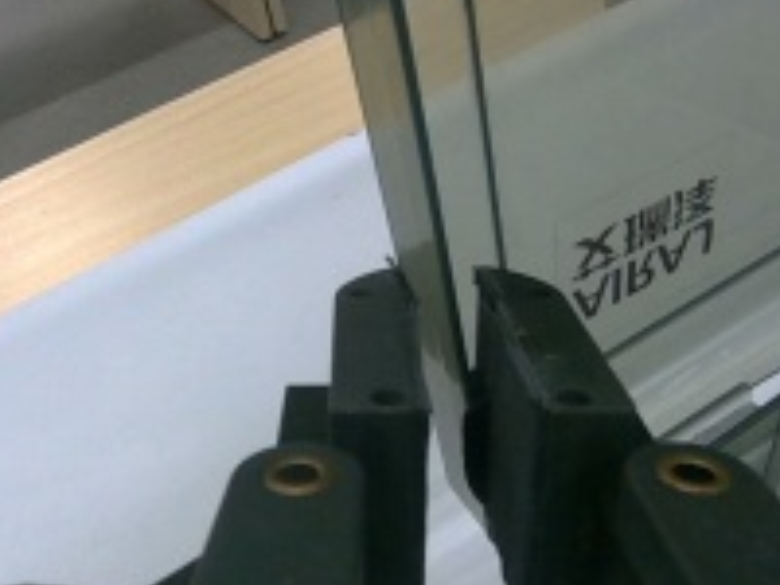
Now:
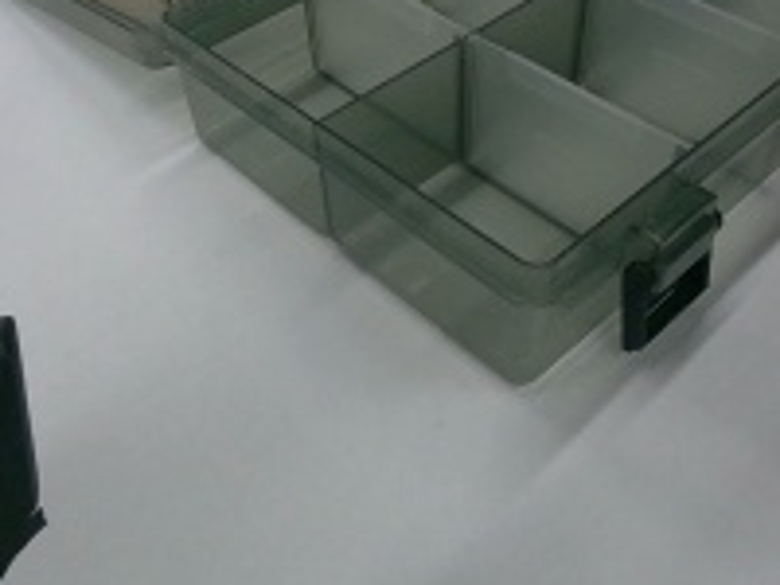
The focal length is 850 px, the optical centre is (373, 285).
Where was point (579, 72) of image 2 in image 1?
out of view
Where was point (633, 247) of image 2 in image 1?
out of view
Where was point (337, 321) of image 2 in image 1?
out of view
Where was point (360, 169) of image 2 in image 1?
out of view
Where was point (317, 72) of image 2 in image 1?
hidden
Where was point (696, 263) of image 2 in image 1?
out of view
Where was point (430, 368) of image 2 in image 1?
out of view
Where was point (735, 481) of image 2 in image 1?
out of view
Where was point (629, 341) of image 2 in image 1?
out of view
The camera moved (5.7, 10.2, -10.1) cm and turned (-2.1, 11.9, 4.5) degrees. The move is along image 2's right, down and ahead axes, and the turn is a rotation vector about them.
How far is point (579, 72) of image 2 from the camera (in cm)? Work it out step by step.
Match in image 1: out of view, so can't triangulate
Depth by eye ≈ 24.5 cm
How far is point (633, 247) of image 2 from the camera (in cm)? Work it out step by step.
Match in image 1: out of view, so can't triangulate
Depth by eye ≈ 16.9 cm
